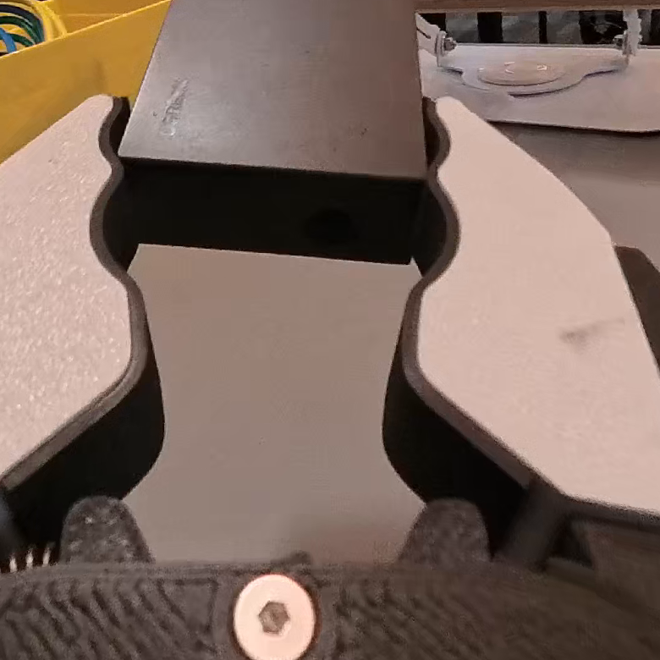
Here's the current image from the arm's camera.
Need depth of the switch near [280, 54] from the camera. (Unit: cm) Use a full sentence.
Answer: Along the camera's viewing axis, the switch near [280, 54] is 12.5 centimetres out.
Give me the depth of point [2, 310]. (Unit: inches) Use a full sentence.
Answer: Along the camera's viewing axis, point [2, 310] is 3.1 inches out.
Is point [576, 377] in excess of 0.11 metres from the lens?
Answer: No
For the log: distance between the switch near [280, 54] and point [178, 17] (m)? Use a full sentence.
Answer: In the real scene, the switch near [280, 54] and point [178, 17] are separated by 0.025 metres, point to point.
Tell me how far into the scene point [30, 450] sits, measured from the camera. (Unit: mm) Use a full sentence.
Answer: The range from the camera to point [30, 450] is 69 millimetres.
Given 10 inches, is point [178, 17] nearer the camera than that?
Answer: Yes
